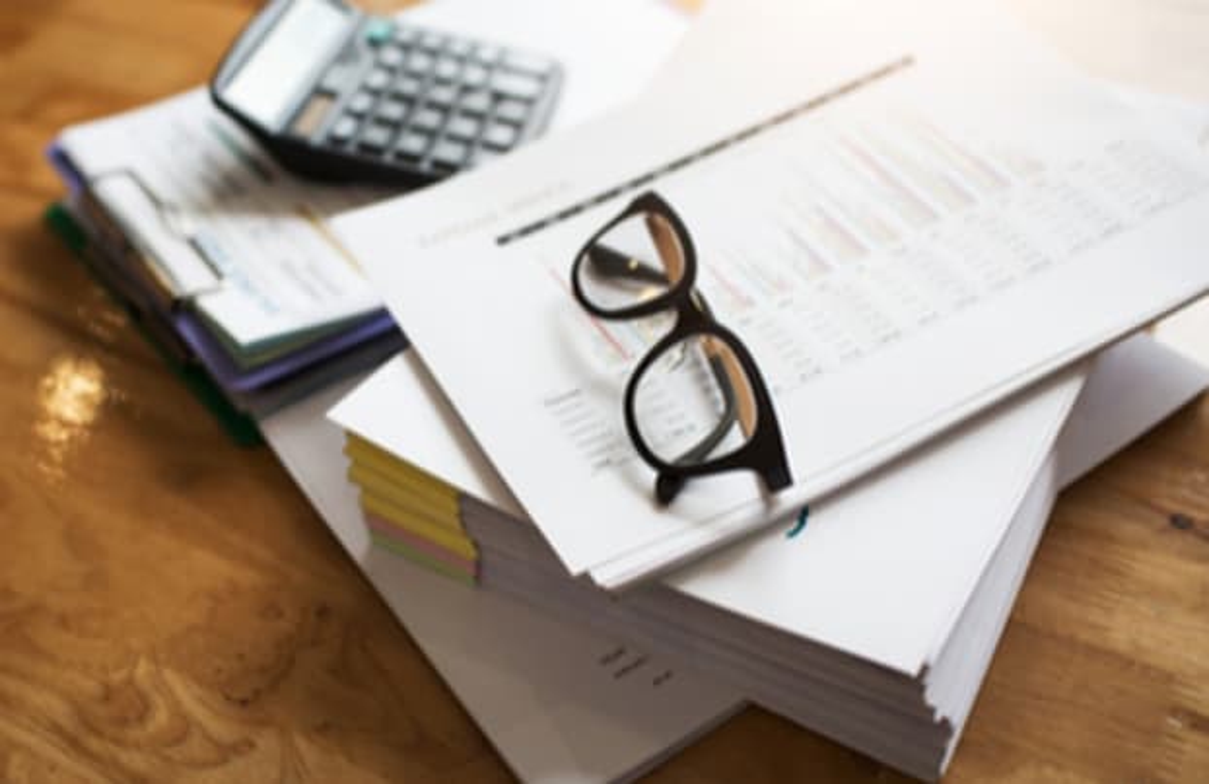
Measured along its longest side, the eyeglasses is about 136 millimetres.
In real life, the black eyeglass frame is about 129 millimetres long.
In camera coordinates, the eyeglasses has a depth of 808 millimetres.
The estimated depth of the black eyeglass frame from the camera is 793 millimetres.
